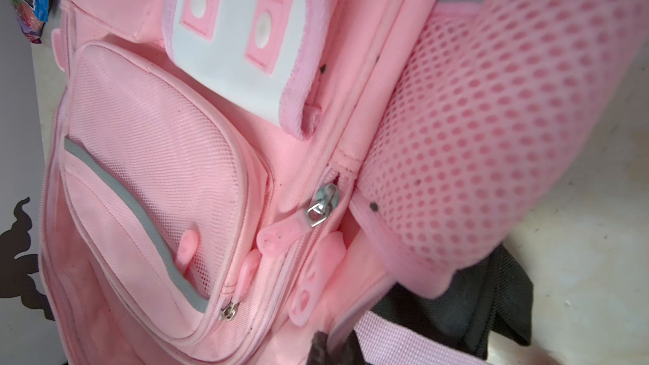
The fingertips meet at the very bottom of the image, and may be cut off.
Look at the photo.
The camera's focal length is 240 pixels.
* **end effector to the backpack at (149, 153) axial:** 10 cm
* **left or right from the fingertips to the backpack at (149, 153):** left
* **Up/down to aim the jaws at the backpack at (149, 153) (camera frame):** up
